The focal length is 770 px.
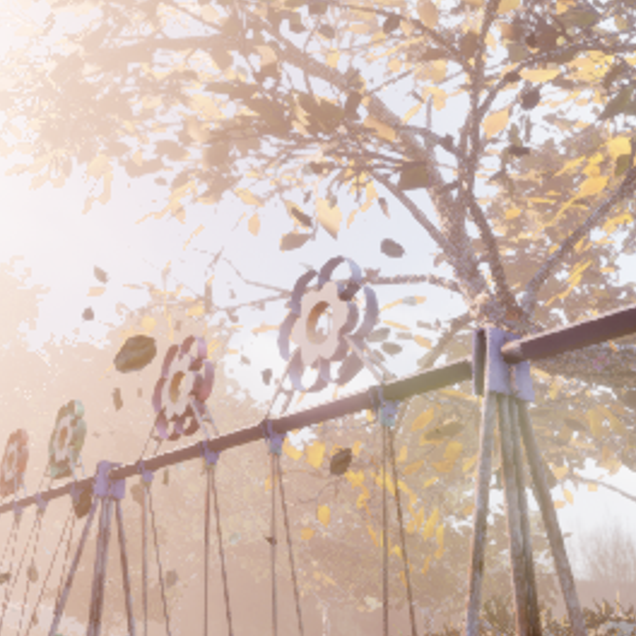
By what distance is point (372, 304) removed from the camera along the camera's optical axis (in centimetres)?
623

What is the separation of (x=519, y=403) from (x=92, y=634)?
6.18m

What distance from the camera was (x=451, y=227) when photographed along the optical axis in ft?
74.1

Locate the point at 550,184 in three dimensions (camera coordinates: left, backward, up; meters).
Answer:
(-12.40, -44.93, 7.52)

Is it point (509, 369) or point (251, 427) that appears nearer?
point (509, 369)

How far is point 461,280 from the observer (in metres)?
21.5

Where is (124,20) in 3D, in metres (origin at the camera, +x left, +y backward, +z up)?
(5.66, -21.27, 8.60)

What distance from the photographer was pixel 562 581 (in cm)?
485

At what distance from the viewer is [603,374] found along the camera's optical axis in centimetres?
1733

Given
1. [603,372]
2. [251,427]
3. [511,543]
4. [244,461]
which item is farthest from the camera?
[244,461]

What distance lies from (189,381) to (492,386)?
4.16 m

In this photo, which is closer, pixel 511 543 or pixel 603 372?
pixel 511 543

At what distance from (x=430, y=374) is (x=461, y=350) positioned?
3640 centimetres

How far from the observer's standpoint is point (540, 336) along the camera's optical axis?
4857 mm

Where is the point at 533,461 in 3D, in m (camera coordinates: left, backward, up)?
(-1.26, -5.00, -0.86)

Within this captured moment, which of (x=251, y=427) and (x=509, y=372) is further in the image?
(x=251, y=427)

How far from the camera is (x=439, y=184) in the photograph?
913 inches

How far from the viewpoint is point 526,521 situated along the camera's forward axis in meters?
4.76

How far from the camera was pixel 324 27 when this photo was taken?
14.6 meters

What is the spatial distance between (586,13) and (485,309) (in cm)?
725

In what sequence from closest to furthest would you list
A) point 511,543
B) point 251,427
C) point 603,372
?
point 511,543, point 251,427, point 603,372

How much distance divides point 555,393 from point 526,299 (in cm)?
823

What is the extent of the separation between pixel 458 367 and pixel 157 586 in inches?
1557
